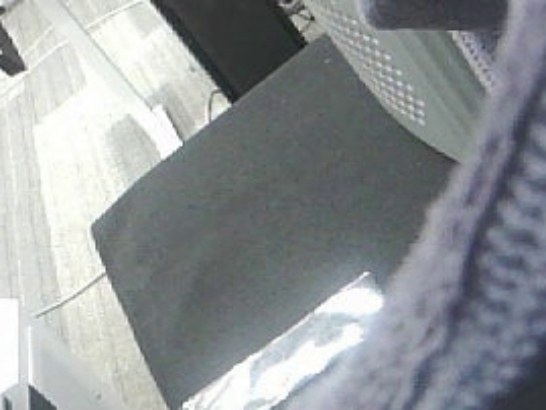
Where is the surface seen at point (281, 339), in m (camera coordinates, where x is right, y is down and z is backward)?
(0.004, 0.071, -0.531)

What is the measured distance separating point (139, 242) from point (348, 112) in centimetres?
17.4

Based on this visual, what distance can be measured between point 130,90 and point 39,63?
154.4 centimetres

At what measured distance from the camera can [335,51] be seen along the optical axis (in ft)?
2.41

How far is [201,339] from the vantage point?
22.71 inches

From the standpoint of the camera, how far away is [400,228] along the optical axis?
0.54 meters

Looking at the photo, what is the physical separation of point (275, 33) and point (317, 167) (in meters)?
1.76

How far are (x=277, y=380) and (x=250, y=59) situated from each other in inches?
75.05

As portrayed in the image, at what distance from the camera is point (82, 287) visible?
260.5cm

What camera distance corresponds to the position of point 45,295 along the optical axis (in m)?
2.69

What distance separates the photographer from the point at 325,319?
519mm

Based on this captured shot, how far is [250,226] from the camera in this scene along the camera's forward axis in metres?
0.63

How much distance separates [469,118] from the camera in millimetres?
484

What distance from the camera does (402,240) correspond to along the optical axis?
1.724 ft

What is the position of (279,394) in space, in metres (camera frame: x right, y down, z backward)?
(0.003, 0.094, -0.500)

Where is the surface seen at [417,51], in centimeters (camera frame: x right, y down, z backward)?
(6.5, -6.9, -46.1)

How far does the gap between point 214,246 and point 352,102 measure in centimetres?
13.1
